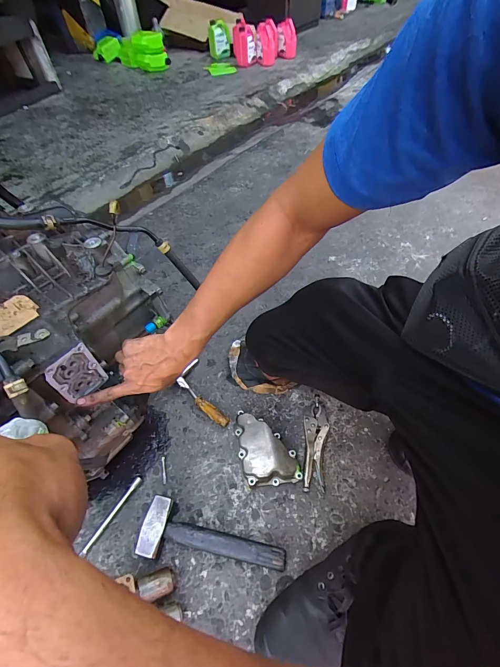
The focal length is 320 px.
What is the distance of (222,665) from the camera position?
0.221ft

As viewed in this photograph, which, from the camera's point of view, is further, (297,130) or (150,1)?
(150,1)

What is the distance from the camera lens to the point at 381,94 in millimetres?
233

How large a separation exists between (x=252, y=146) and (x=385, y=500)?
1.534 m

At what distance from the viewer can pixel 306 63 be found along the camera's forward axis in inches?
88.41

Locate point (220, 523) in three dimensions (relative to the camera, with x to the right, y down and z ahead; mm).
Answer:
(-53, 343, 575)

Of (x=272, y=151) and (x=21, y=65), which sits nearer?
(x=272, y=151)

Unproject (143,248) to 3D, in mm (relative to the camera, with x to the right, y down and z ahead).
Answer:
(-348, -277, 1045)

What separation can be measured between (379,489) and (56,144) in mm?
1896

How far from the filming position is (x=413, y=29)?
20.3cm

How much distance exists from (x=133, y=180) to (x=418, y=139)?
145.3 centimetres

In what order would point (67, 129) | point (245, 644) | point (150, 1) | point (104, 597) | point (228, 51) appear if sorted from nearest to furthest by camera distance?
point (104, 597) < point (245, 644) < point (67, 129) < point (150, 1) < point (228, 51)

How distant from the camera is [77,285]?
0.500 meters

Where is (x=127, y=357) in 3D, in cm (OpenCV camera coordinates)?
(-18.2, 3.6, 47.5)

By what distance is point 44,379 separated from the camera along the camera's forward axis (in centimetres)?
42.8

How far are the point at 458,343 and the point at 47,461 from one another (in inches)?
14.81

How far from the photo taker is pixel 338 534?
21.92 inches

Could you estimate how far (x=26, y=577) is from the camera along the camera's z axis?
66mm

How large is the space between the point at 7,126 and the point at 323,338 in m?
2.018

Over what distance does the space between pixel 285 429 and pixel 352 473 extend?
0.153 m

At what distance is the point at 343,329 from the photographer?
1.697 feet

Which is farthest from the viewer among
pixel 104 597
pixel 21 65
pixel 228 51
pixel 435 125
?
pixel 228 51

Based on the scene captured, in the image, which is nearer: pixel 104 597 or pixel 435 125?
pixel 104 597
